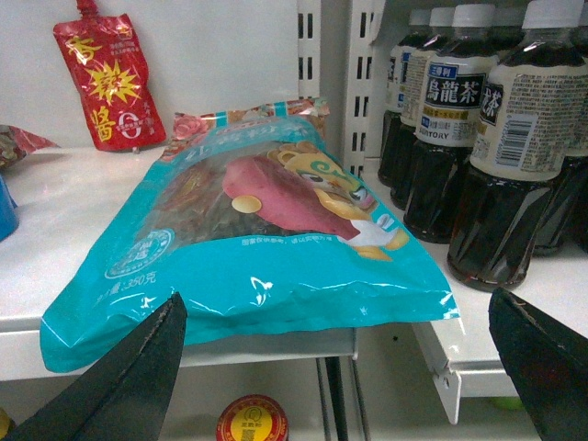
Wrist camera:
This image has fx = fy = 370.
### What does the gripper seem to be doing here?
It seems to be reaching toward a packaged item on a shelf, perhaps to pick it up or having just placed it.

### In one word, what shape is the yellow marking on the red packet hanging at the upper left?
Starburst

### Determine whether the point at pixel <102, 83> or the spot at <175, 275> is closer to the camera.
the spot at <175, 275>

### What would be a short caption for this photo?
Snack bag on a store shelf

